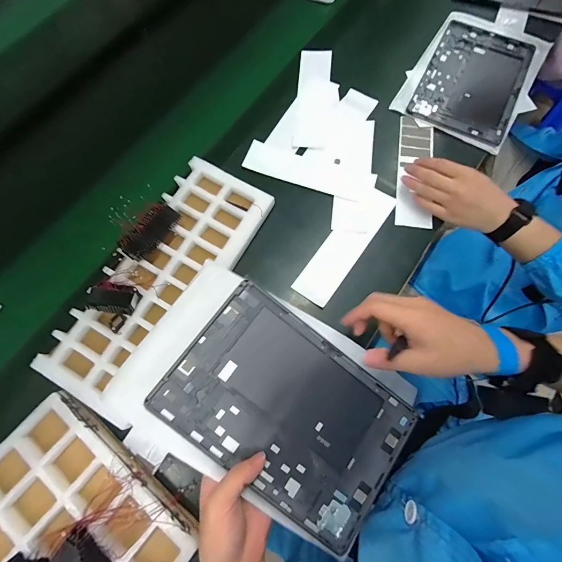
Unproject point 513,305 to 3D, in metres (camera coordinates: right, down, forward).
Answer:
(0.451, 0.048, 0.612)

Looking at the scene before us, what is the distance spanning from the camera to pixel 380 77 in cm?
58.4

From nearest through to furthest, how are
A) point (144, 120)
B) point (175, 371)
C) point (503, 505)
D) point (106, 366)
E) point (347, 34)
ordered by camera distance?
point (503, 505) < point (175, 371) < point (106, 366) < point (347, 34) < point (144, 120)

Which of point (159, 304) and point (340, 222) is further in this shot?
point (340, 222)

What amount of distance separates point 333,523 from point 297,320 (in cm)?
21.3

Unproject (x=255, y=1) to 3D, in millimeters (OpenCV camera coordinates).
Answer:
(-53, -582, 656)

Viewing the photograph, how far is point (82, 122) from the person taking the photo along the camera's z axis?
659 millimetres

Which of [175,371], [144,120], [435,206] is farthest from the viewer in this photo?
[144,120]

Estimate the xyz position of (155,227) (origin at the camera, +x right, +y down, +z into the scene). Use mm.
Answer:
(-179, -77, 449)

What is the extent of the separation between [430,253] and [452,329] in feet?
1.178

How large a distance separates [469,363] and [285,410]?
0.641ft

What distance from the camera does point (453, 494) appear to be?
275 mm

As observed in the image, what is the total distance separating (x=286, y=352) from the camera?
0.353m

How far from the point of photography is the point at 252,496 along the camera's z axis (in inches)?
12.35

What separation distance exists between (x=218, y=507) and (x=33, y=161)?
0.709 metres

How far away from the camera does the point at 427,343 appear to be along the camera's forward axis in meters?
0.323

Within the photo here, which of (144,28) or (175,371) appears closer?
(175,371)

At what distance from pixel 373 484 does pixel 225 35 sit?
83.4 centimetres

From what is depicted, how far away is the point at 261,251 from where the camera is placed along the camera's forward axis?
466 mm

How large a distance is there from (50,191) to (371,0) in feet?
2.474

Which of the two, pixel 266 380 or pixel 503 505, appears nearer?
pixel 503 505

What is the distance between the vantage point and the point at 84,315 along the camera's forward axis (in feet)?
1.413

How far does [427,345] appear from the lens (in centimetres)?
32.2
